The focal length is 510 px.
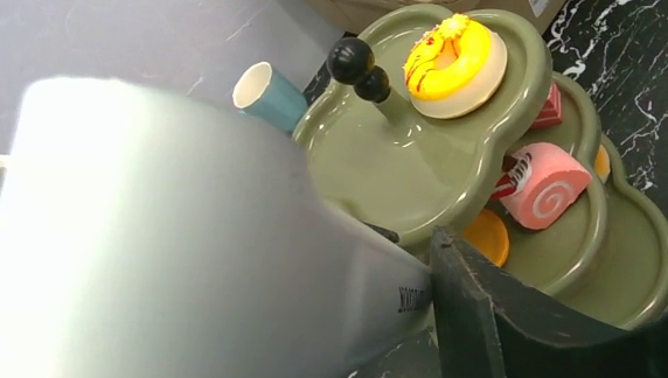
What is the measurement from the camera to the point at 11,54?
68.0 cm

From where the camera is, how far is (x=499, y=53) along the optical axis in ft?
0.991

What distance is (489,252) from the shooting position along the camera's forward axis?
0.368 m

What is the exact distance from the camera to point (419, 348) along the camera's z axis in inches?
21.31

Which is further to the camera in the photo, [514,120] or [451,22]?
[451,22]

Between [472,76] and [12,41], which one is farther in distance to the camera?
[12,41]

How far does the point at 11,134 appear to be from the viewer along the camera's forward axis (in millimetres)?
717

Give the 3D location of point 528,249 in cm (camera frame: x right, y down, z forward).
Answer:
(14.6, 4.5, 37.0)

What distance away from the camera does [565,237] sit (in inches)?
13.94

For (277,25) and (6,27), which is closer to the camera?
(6,27)

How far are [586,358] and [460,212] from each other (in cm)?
24.2

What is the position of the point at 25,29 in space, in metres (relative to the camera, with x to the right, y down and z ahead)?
(-0.398, -0.207, 0.678)

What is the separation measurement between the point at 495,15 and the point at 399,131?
3.88 inches

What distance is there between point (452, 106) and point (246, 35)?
0.613 metres

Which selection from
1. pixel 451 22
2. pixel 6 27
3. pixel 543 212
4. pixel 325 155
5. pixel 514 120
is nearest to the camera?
pixel 514 120

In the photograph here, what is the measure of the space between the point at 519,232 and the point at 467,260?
29.6cm

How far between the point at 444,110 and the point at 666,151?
0.294 m

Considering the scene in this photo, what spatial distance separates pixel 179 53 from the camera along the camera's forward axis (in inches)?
31.30

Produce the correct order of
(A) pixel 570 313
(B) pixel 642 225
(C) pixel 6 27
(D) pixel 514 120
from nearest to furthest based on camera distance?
1. (A) pixel 570 313
2. (D) pixel 514 120
3. (B) pixel 642 225
4. (C) pixel 6 27

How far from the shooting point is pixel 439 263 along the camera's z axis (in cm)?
11.4

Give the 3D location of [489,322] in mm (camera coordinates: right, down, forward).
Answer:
(24, 20, 76)

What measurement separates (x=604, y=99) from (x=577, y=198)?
0.226 metres

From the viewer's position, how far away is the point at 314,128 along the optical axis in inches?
15.99
